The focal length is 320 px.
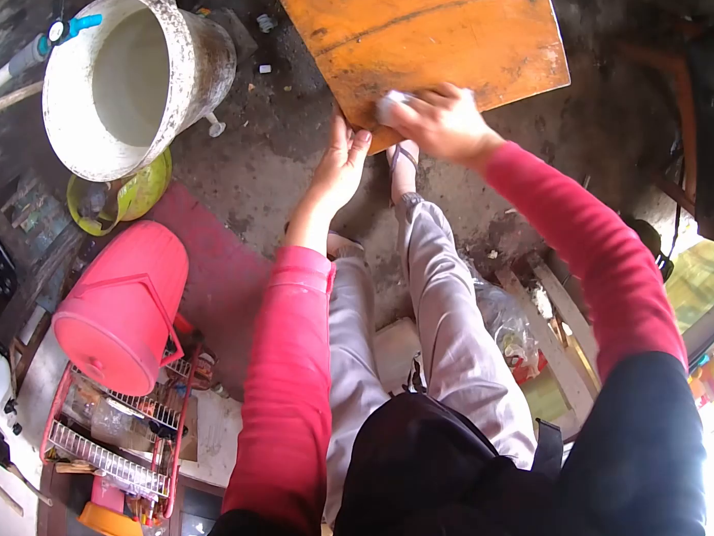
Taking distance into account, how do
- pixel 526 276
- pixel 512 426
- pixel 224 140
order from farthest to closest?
pixel 526 276 → pixel 224 140 → pixel 512 426

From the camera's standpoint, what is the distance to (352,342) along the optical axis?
1.951 ft

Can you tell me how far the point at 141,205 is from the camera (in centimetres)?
63.9

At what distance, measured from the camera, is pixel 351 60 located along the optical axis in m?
0.301

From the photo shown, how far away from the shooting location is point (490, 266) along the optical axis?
43.65 inches

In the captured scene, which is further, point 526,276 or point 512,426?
point 526,276

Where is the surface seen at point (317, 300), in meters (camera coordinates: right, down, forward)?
(-0.042, 0.034, 0.329)

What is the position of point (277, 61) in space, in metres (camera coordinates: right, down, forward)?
(-0.207, -0.503, 0.641)

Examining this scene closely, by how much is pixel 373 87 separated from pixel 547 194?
0.741 feet

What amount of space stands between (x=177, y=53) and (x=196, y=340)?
1070 mm

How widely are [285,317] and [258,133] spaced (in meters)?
0.634

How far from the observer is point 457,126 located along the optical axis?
305mm

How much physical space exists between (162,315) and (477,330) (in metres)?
0.744

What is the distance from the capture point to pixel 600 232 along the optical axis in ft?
0.779

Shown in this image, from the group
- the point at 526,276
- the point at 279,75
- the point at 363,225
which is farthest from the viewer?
the point at 526,276

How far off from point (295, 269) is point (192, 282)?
871mm

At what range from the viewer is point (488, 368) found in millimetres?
456

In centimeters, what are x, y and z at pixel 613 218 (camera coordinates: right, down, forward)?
(25.3, -4.9, 23.5)

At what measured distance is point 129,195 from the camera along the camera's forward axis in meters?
0.585

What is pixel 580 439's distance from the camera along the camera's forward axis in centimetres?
18.4

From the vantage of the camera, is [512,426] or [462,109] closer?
[462,109]

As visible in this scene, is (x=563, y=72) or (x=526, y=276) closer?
(x=563, y=72)

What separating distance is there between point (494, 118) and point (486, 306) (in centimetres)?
57.0
